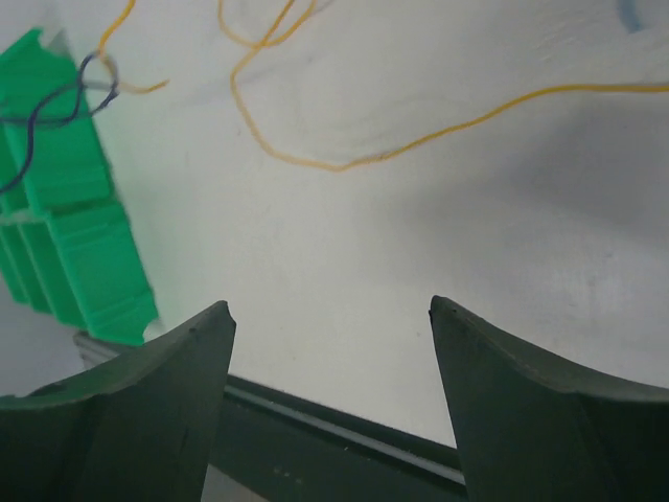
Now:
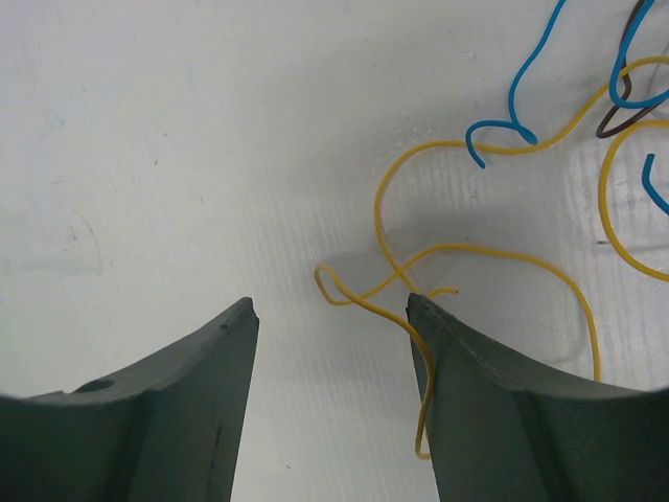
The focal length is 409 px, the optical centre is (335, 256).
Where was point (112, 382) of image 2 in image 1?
on the gripper
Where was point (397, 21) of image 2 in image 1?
out of view
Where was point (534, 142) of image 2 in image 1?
out of view
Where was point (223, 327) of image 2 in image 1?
on the gripper
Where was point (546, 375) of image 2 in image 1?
on the gripper
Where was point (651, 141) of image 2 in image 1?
out of view
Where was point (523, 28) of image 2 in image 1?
out of view
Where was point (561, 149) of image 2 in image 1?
out of view
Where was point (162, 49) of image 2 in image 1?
out of view
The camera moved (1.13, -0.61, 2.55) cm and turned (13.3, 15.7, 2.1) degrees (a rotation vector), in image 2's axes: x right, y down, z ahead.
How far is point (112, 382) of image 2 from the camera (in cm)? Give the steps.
In image 1: it moves with the camera, so can't triangulate
Depth ≈ 7.7 cm
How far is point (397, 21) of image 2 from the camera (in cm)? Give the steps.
In image 1: out of view, so can't triangulate
Depth ≈ 16.1 cm
